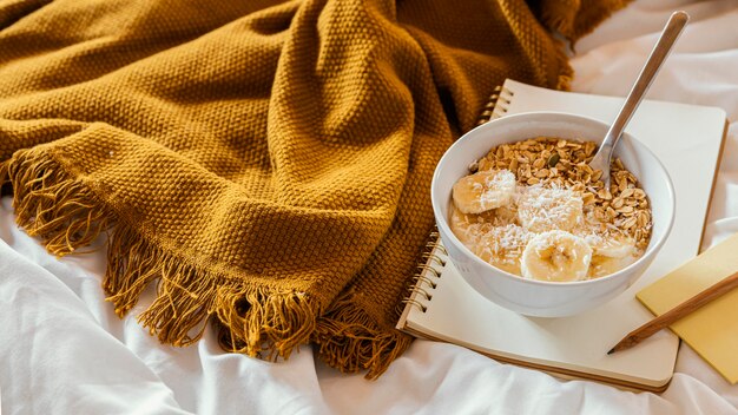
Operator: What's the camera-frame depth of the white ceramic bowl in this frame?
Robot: Around 58.4cm.
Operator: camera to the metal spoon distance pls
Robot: That's 64.5cm.
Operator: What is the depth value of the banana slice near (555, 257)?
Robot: Estimated at 59.5cm.
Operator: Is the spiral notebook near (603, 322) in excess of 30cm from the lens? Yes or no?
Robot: Yes
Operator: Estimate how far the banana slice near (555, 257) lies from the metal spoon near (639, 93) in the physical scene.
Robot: Somewhere around 12.0cm.
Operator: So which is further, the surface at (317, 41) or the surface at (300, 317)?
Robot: The surface at (317, 41) is the more distant one.
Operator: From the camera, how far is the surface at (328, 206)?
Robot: Roughly 66.8cm.
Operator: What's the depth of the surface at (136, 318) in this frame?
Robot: About 65.0cm.
